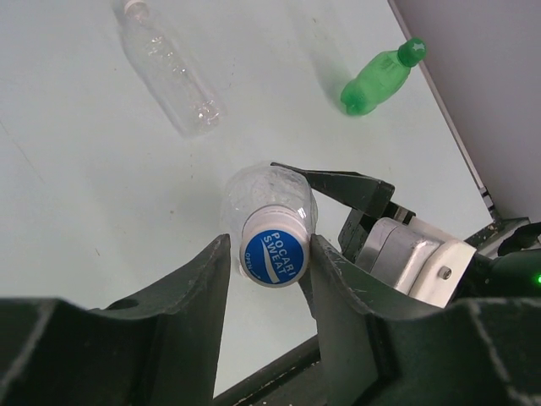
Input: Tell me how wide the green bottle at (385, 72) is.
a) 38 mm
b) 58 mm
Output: b
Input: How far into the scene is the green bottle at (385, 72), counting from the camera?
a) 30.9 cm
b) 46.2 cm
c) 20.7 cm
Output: b
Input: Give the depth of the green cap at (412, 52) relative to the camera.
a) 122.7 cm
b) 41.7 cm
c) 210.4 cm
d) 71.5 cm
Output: b
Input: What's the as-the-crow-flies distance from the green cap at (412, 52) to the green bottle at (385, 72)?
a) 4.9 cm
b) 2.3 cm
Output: a
